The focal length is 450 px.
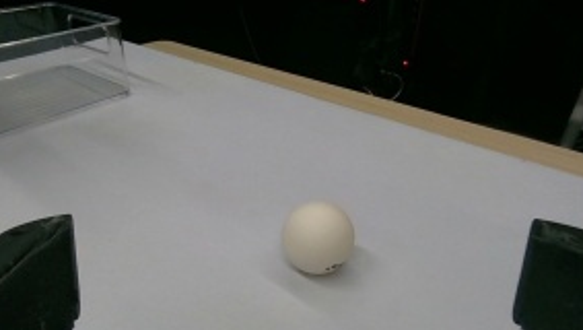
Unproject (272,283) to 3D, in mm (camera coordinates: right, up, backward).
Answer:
(-10, -65, -243)

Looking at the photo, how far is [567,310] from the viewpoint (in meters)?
0.082

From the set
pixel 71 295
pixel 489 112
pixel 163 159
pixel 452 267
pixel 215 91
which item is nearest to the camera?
pixel 71 295

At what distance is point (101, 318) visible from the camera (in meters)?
0.215

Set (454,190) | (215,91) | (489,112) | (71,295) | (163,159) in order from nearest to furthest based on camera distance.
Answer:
(71,295) < (454,190) < (163,159) < (215,91) < (489,112)

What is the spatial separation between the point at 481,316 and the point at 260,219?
5.44 inches

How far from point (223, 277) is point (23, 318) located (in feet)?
0.602

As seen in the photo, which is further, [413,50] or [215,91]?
[413,50]

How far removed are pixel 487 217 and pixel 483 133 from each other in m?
0.193

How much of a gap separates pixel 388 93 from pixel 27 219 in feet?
5.198

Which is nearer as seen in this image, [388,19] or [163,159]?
[163,159]

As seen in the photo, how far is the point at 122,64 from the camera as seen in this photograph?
0.462 metres

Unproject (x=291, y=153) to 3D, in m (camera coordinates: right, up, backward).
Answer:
(-0.001, 0.009, -0.374)

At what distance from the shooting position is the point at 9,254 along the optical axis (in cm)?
6.7

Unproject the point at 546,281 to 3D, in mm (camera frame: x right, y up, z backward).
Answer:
(47, -22, -86)

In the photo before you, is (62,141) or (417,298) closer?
(417,298)

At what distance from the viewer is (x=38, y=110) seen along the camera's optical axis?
0.409 m

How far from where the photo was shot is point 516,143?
17.82 inches

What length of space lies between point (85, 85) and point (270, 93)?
19.3 centimetres

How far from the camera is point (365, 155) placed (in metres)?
0.376

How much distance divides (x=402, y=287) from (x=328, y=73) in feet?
4.608

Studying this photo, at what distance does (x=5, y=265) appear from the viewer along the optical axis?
0.063 meters

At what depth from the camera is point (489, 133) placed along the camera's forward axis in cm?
47.4
